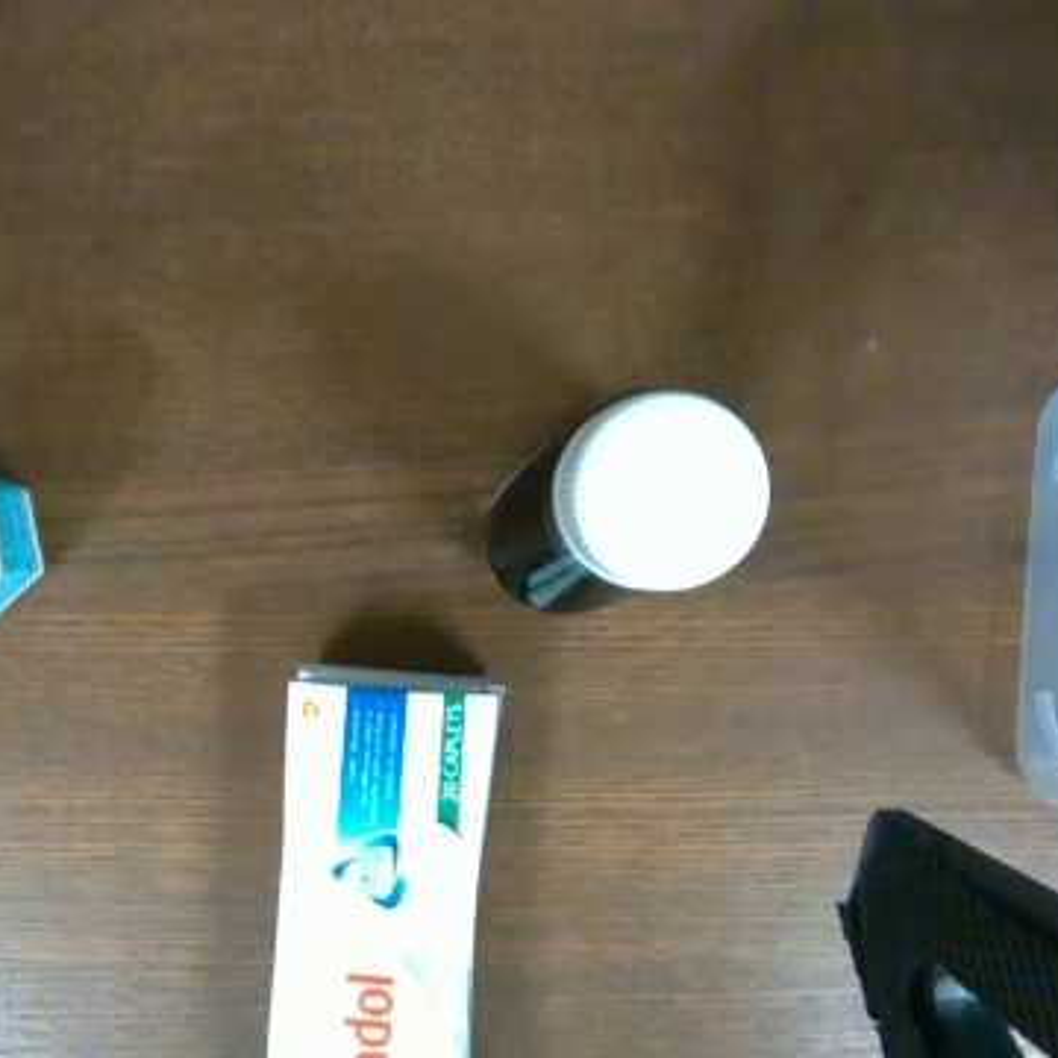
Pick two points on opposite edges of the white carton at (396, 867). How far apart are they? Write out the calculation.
True span ≈ 4.5 cm
Edge pixels: (284, 861), (478, 873)
Span in the image = √((478 - 284)² + (873 - 861)²) = 194 px
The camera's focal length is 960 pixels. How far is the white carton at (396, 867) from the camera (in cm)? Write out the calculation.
Distance = focal length · true span / span in the image = 960 · 4.5 / 194 = 22.3 cm
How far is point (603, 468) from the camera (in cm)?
13.8
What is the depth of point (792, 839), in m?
0.249
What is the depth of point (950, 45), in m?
0.248
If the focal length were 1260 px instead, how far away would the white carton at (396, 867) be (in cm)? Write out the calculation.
Distance = focal length · true span / span in the image = 1260 · 4.5 / 194 = 29.2 cm
